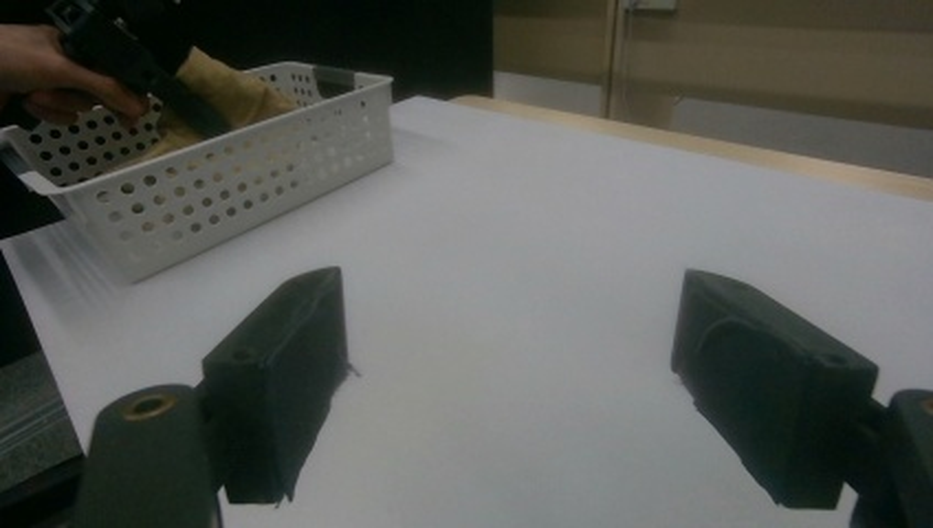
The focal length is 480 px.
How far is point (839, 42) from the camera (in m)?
1.181
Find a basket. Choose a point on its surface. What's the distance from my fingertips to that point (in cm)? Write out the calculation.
Where the fingertips would meet: pixel (503, 291), depth: about 11.2 cm
Basket: pixel (157, 210), depth: about 34.6 cm
Ahead = object depth - fingertip depth = 34.6 - 11.2 = 23.4 cm
Right of the fingertips: about -23.4 cm
Down from the fingertips: about -4.6 cm
Straight-line distance = sqrt(ahead^2 + right^2 + down^2) = sqrt(23.4^2 + (-23.4)^2 + (-4.6)^2) = 33.4 cm
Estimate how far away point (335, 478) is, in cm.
21.3
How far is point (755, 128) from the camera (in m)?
1.365
